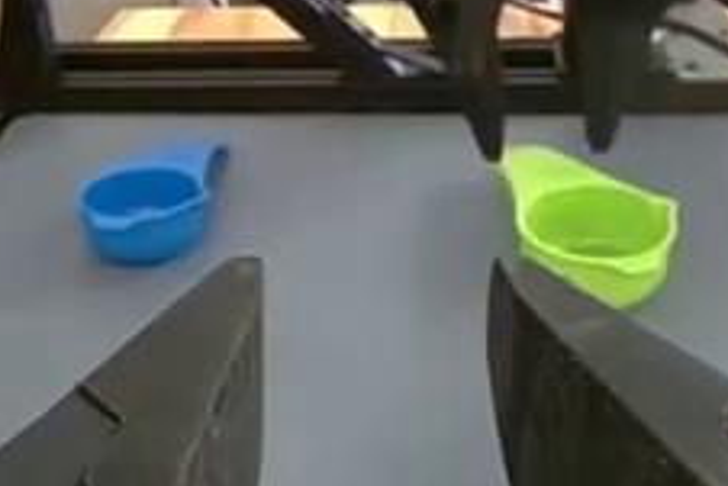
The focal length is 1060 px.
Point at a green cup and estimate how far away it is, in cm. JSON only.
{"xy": [594, 233], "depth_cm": 45.1}
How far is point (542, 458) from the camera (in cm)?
9.1
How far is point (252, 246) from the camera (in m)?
0.500
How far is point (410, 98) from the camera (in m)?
0.612
